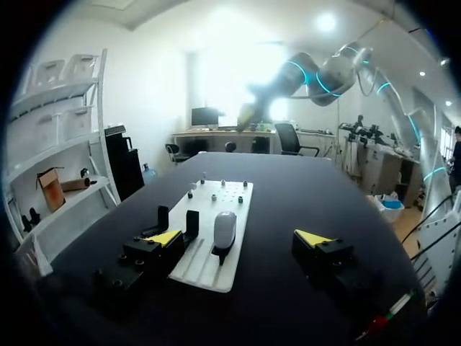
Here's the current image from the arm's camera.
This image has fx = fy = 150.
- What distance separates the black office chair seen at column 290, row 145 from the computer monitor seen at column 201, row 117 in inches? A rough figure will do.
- approx. 68 in
